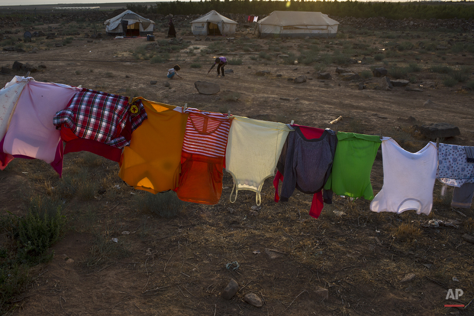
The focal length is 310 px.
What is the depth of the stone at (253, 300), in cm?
362.1
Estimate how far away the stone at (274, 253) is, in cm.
441.4
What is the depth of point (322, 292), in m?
3.75
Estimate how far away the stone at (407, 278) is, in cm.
395.9
